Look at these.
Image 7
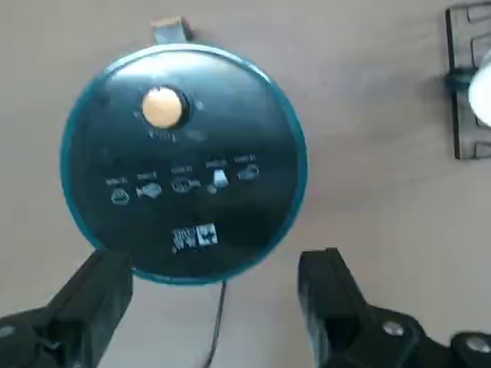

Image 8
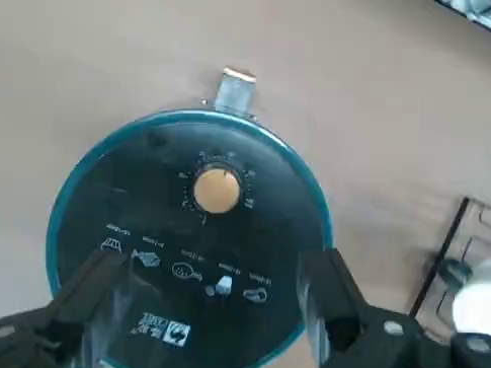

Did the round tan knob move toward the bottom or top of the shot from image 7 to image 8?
bottom

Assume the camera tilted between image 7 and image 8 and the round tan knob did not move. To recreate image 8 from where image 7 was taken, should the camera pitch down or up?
up

